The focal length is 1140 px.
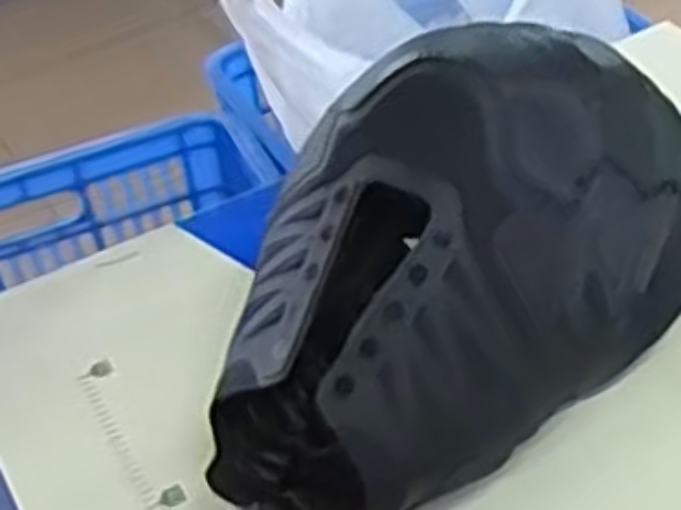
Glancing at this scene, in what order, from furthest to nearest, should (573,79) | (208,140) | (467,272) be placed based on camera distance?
(208,140), (573,79), (467,272)

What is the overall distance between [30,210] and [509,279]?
687mm

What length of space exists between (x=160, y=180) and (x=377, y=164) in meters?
0.614

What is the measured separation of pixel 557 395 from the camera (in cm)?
50.9

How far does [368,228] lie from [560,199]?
87 millimetres

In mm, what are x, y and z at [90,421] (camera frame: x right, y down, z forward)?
(-128, 85, 587)

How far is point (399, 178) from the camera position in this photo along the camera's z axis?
508 mm

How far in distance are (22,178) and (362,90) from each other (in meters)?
0.595

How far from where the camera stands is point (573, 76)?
0.537 metres

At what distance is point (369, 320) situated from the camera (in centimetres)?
49.3

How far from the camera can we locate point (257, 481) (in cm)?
51.3

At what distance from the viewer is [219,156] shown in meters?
1.101

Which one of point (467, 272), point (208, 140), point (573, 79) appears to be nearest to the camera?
point (467, 272)

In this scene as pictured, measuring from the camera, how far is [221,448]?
0.531 m

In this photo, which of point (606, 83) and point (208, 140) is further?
point (208, 140)

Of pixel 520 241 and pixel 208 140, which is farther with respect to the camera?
pixel 208 140

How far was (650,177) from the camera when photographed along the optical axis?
54.8cm

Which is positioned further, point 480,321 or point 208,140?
point 208,140

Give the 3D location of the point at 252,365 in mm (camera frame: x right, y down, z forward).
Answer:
(-40, 51, 518)

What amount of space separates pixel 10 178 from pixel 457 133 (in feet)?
2.141

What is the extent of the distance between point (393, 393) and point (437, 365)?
2.3 cm

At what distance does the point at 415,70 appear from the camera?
50.9cm

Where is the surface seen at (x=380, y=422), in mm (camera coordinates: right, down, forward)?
(18, 73, 493)
